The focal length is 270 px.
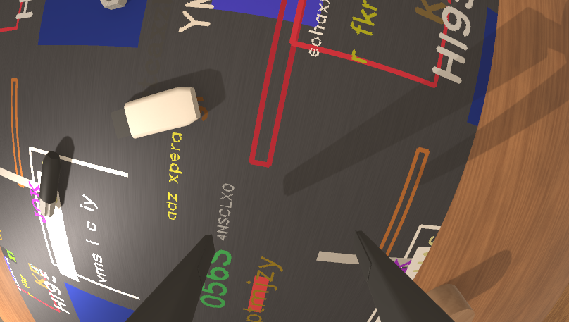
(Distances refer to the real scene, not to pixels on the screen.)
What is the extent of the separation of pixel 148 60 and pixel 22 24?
0.123 m

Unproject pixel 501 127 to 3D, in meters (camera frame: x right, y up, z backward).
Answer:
(0.154, 0.023, -0.143)

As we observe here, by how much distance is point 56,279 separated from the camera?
172 millimetres

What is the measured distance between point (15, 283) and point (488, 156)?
0.501m

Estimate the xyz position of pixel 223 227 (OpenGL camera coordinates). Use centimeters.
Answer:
(-3.7, -4.0, -15.5)

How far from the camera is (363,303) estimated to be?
0.182 metres

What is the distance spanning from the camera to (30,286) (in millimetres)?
178

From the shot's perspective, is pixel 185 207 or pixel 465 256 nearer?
pixel 185 207

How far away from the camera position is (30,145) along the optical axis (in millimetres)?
132

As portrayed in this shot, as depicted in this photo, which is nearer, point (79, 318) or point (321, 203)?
point (321, 203)

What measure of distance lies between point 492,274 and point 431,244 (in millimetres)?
113

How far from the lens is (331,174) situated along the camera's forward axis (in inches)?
5.78

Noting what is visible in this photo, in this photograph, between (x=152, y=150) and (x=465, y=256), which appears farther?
(x=465, y=256)

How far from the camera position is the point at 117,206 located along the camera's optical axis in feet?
0.487

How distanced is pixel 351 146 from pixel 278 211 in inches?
2.19

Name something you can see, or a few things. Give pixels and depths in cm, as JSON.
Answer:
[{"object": "plug", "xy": [157, 113], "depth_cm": 12.2}, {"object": "nut", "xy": [116, 2], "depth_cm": 10.3}, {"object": "cylinder", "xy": [453, 304], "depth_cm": 16.1}]

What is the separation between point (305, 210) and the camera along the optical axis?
15.3cm

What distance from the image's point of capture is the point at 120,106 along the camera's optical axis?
12.9 cm
